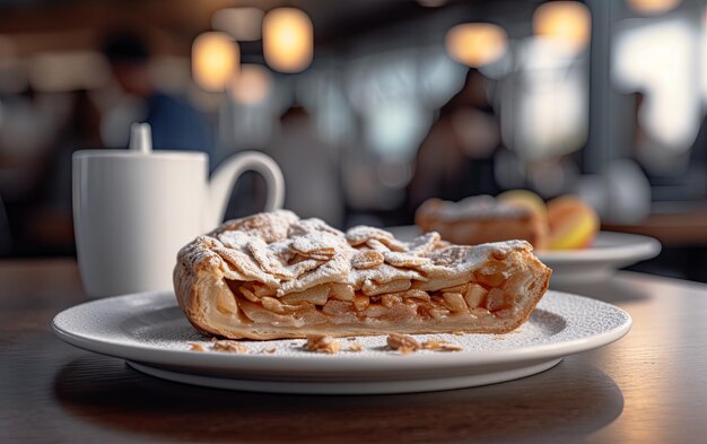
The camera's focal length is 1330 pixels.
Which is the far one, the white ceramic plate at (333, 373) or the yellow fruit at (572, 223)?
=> the yellow fruit
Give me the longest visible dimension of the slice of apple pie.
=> approximately 0.154 meters
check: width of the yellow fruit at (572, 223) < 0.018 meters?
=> nope
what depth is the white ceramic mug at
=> approximately 0.697 meters
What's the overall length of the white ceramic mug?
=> approximately 0.111 meters
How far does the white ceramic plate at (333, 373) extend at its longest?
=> approximately 0.203 meters
